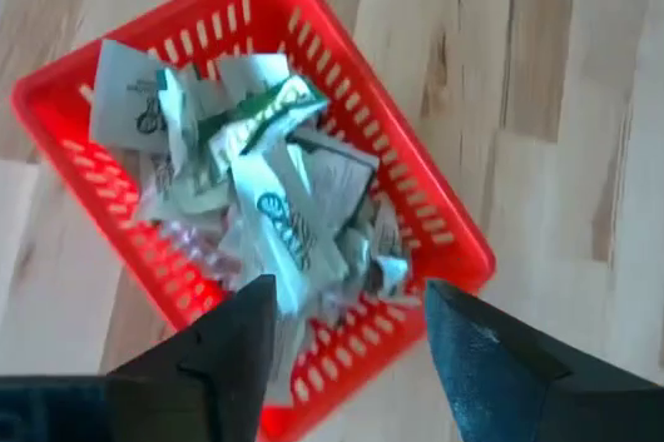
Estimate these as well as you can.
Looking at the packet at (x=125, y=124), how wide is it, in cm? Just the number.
2.2
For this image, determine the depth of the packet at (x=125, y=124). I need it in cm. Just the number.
15.4
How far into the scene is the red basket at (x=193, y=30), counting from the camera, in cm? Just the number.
15.7
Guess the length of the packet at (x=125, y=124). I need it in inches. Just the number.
1.4
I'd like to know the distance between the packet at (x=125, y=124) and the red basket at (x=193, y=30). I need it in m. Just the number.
0.045
